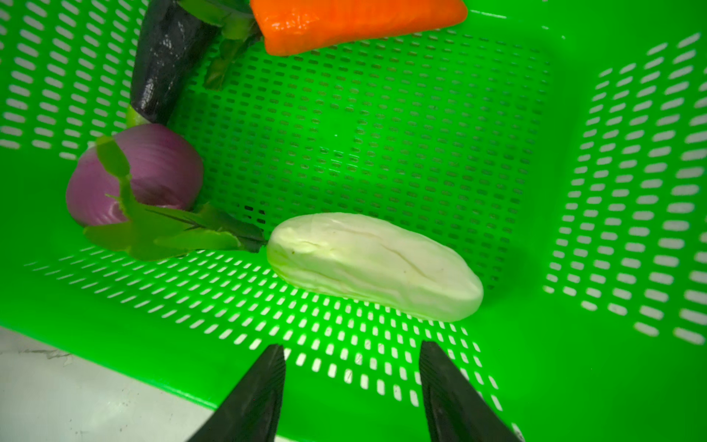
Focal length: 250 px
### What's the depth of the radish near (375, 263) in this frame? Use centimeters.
About 13.9 centimeters.

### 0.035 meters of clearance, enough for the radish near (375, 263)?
No.

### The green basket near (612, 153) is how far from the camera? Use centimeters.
About 13.6 centimeters.

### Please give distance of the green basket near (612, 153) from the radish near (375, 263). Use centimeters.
About 14.3 centimeters.

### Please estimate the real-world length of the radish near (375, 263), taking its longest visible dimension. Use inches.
About 4.9 inches.

